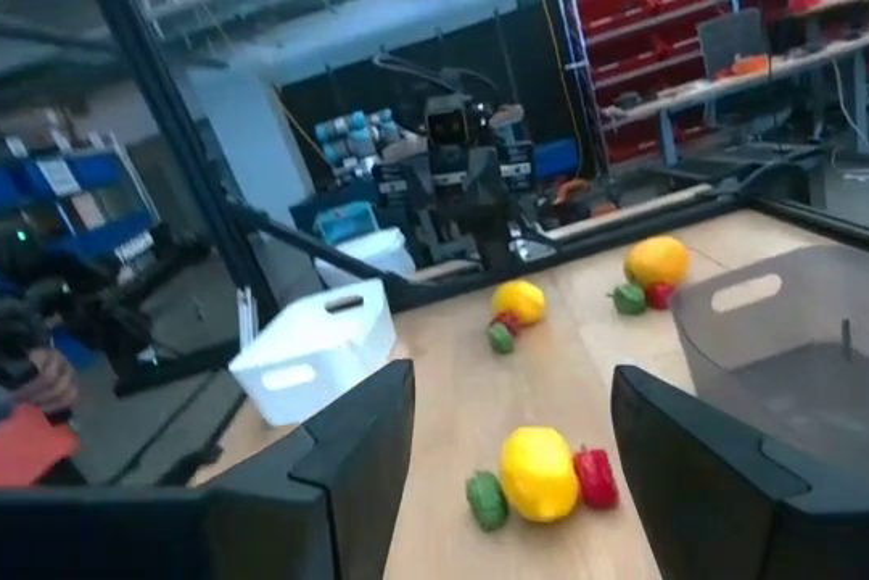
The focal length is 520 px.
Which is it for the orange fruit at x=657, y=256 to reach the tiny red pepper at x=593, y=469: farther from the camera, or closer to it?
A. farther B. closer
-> B
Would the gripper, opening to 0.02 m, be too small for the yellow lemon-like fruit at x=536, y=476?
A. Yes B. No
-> A
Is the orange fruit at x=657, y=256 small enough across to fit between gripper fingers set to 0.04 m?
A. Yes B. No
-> B
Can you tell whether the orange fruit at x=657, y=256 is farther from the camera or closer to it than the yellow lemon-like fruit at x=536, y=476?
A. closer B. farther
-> B
